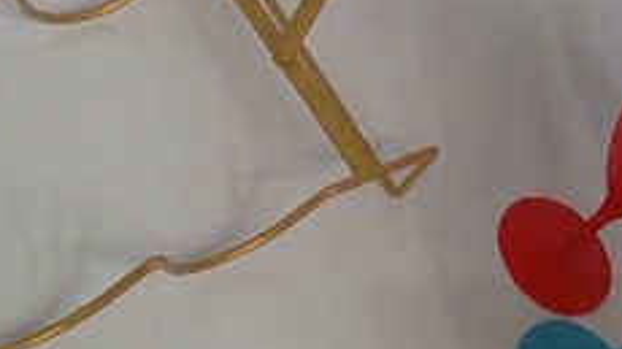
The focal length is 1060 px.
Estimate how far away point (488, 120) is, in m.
0.621
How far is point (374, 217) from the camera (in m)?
0.555
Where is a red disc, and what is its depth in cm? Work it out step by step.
Location: (555, 261)
Edge pixels: (514, 206), (594, 308)
Size in the image = sqrt((594 - 514)^2 + (308 - 206)^2) = 130 px
Physical size: about 7.2 cm
Depth = focal length * physical size / size in the image = 1060 * 7.2 / 130 = 58.7 cm
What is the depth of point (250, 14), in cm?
58.0
